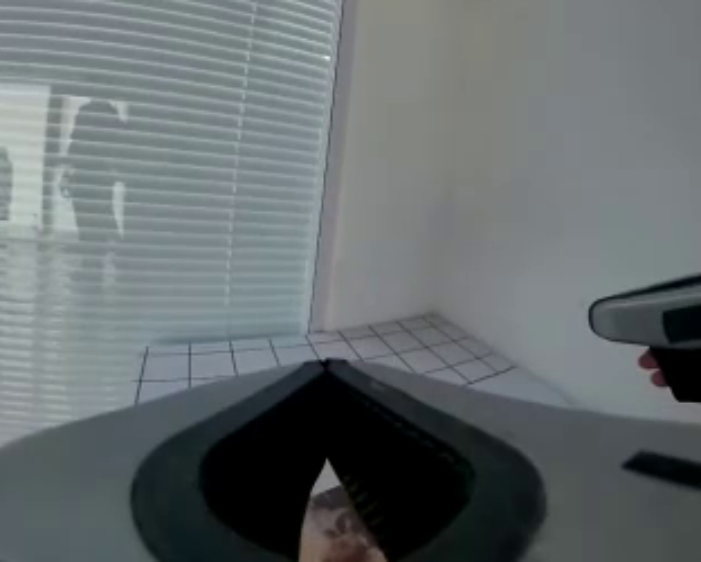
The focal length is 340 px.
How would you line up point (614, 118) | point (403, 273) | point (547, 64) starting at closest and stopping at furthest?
point (614, 118) < point (547, 64) < point (403, 273)

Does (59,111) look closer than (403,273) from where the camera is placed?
Yes

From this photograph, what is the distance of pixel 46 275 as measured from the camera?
416 mm

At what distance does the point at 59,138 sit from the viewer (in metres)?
0.362

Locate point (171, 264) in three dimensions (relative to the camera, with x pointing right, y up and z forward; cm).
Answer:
(-28.8, 1.9, 50.8)

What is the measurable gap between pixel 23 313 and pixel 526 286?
840mm

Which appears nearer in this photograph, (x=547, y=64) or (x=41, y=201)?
(x=41, y=201)

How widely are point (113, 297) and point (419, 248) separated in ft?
1.883

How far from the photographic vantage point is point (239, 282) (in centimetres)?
57.1

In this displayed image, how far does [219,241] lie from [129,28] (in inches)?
14.64

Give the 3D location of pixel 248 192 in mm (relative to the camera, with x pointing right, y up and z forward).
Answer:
(-170, 144, 530)

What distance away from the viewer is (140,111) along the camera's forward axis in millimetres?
405

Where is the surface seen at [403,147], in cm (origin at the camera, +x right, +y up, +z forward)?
(10.5, 25.1, 60.9)

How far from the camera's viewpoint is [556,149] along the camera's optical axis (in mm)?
491

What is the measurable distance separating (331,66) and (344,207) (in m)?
0.255

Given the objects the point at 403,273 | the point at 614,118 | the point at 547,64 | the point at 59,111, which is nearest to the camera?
the point at 59,111

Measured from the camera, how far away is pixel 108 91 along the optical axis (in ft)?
1.219

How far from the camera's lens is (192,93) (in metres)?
0.430

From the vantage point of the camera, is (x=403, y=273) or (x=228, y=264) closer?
(x=228, y=264)

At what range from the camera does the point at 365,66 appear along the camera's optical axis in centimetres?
52.1

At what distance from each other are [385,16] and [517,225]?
0.456 m

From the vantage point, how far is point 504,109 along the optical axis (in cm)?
56.0

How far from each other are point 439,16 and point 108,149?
67.1cm
